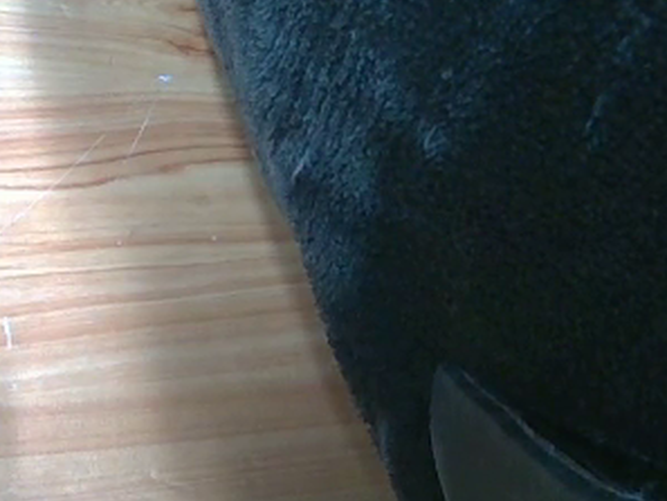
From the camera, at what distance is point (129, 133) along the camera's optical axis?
0.234 meters

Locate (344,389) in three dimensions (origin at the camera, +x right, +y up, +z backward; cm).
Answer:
(0.2, -3.6, -22.5)

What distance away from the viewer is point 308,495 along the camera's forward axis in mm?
209

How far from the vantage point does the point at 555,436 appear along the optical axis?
0.110 meters

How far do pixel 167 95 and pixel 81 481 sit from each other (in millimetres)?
111

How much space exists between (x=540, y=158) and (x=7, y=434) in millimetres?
141

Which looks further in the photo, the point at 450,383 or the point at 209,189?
the point at 209,189

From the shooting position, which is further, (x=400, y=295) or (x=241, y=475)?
(x=241, y=475)

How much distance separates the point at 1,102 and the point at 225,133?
0.205ft

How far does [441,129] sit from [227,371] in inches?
4.92

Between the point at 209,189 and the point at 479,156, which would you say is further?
the point at 209,189

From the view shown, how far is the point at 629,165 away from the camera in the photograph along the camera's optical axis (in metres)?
0.084

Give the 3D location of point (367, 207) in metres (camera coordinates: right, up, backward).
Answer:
(0.004, 0.006, -0.123)

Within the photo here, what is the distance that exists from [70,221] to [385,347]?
0.363 ft

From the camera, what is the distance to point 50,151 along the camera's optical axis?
222 millimetres

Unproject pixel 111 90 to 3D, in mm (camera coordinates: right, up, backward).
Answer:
(-62, 44, -238)

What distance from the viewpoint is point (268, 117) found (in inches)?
5.56

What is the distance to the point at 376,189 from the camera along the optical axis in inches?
4.71

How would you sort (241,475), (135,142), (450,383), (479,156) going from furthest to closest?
(135,142) > (241,475) > (450,383) > (479,156)

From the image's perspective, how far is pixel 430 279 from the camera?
118 millimetres

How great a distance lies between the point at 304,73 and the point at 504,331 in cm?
4.6

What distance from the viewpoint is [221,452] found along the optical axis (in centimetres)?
20.5

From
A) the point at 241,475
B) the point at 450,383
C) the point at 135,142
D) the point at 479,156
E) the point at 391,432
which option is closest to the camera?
the point at 479,156
